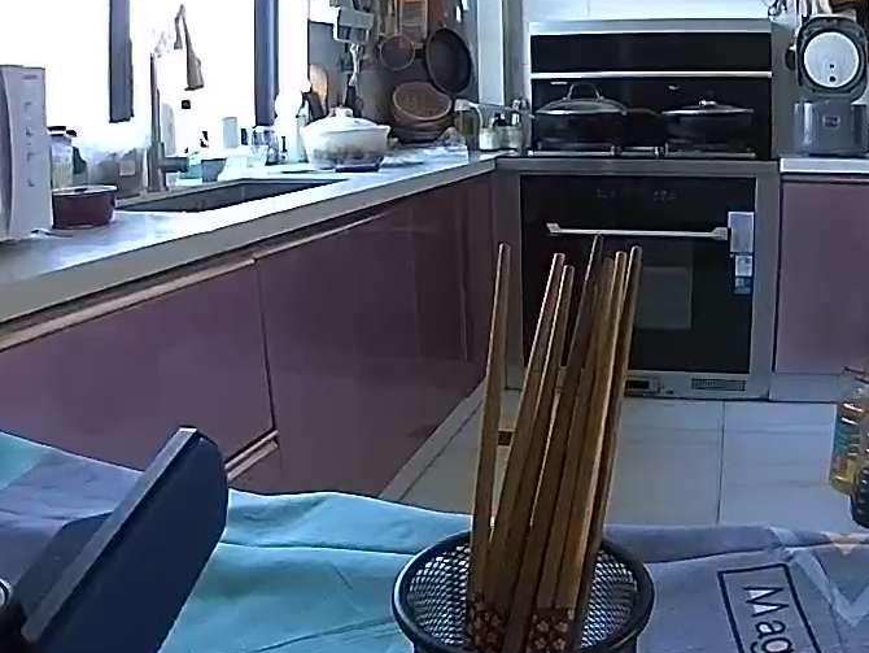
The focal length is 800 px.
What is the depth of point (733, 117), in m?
2.662
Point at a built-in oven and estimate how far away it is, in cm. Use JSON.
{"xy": [702, 226], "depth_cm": 254.2}
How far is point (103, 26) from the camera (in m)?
1.753
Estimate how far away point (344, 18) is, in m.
2.650
